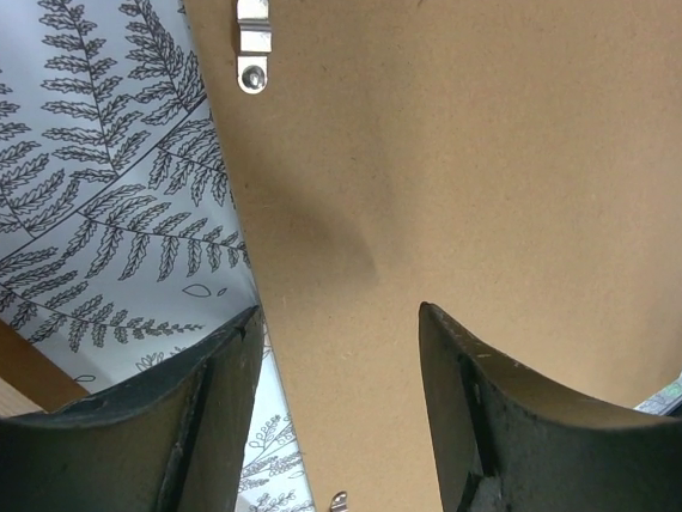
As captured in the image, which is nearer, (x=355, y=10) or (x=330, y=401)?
(x=355, y=10)

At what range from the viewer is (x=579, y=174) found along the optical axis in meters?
0.189

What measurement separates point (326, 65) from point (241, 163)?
0.113ft

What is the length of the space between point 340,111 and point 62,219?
7.6 cm

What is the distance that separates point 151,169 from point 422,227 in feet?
0.298

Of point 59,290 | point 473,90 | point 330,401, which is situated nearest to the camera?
point 59,290

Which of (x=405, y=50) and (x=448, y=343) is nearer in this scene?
(x=448, y=343)

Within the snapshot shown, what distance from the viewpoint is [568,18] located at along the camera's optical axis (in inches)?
6.01

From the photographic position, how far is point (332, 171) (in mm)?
139

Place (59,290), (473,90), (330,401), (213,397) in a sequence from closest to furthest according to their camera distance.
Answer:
(213,397)
(59,290)
(473,90)
(330,401)

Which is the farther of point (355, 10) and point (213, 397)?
point (355, 10)

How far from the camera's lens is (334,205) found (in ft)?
0.474

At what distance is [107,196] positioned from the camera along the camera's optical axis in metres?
0.115

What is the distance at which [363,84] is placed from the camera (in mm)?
130

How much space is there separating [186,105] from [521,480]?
105mm

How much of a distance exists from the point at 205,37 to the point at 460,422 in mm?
102

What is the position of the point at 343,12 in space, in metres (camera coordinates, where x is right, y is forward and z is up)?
(0.001, 0.120, 0.063)

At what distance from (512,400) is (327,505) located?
17.7cm

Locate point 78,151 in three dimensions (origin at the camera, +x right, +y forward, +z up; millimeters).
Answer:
(-61, 108, 24)

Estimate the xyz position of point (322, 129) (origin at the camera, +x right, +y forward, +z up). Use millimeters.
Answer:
(-5, 131, 35)

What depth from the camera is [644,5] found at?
167 millimetres

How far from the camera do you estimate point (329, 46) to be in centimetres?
12.2

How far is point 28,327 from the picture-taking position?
12.0cm
